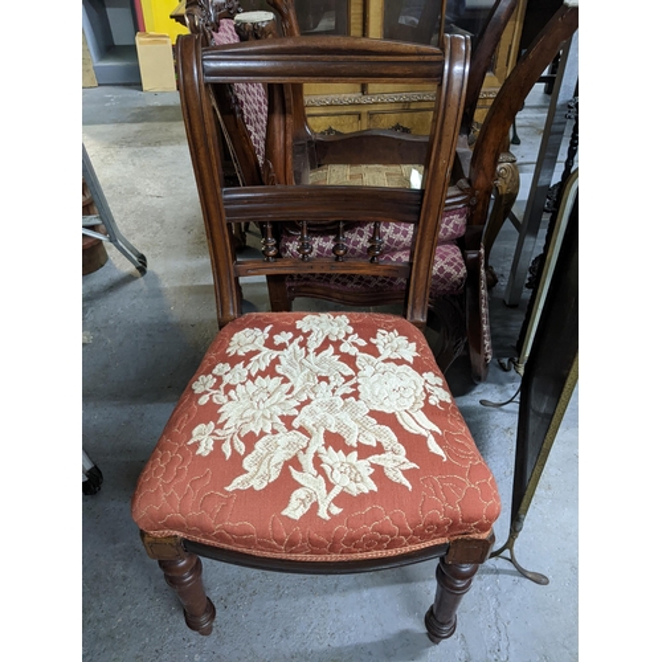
**I'd like the distance from the camera to pixel (372, 546). I need it in metres. Tell me briefly.**
0.93 meters from the camera.

**Distance of the upholstered seat cushion at (318, 445) from the lens (metres)? Tell me briefly.**
0.97 meters, roughly.

**Is the yellow cardboard box at (155, 61) less than 2 meters from the camera? (yes/no)**
No.

**If I'm looking through this camera, how far away is the metal stand foot at (107, 219) (metres)? Tell me briefly.**
Somewhere near 2.03 meters.

**Estimate the distance from the camera to pixel (256, 456). I need it in metres. Answer in a sentence.**
That's 0.96 meters.

